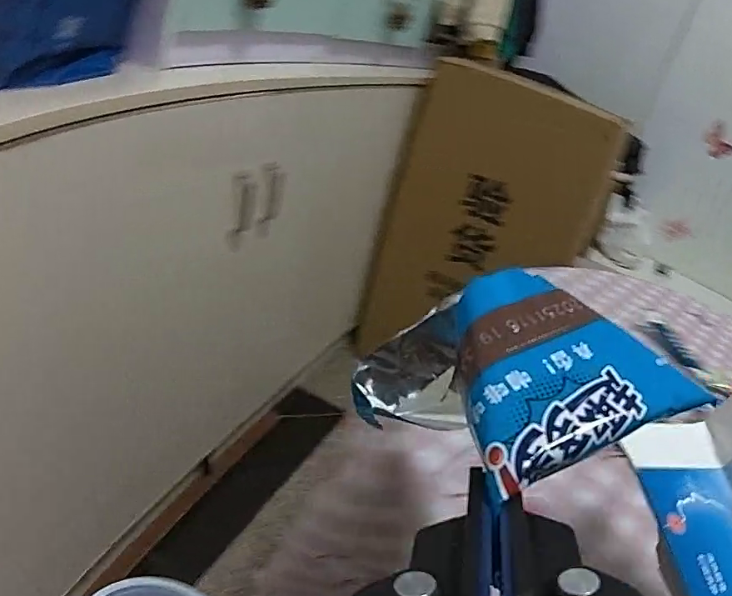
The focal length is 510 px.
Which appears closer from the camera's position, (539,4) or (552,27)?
(539,4)

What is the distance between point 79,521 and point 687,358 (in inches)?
33.16

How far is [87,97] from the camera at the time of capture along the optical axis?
0.474 meters

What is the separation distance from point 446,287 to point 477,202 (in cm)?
22.5

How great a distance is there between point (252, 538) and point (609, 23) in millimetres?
1769

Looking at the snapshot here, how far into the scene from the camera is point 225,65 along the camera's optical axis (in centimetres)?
72.2

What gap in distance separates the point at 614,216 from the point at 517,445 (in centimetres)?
152.3

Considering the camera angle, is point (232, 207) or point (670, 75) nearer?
point (232, 207)

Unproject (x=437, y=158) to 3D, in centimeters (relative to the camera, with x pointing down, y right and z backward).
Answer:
(-31.7, 15.3, -113.1)

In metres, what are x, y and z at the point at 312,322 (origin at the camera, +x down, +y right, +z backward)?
(0.054, -0.124, -1.182)

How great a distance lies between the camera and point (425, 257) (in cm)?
123.4

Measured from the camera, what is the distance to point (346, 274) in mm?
1229

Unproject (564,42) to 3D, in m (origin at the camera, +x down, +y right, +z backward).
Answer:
(-0.856, 0.594, -1.443)

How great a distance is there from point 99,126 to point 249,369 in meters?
0.618

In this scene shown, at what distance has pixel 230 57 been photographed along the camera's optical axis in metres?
0.731

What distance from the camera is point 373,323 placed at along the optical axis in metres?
1.387

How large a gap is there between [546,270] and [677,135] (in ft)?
4.472

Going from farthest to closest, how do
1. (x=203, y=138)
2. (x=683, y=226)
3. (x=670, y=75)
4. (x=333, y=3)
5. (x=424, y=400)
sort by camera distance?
(x=683, y=226), (x=670, y=75), (x=333, y=3), (x=203, y=138), (x=424, y=400)

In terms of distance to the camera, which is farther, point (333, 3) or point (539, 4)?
point (539, 4)

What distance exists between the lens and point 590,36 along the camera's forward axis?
1.436 meters

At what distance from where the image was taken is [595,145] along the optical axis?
0.953 meters

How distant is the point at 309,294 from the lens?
1.111 m

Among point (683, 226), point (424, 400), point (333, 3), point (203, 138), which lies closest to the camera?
point (424, 400)
